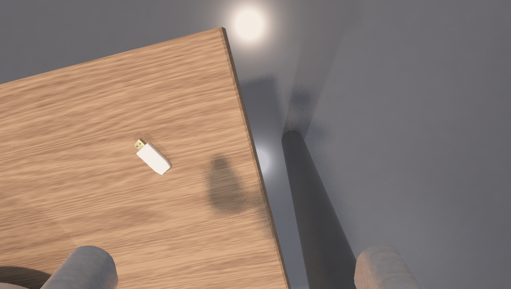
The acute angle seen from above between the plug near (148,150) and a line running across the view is 48 degrees.
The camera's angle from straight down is 19 degrees.
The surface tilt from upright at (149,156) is 90 degrees.
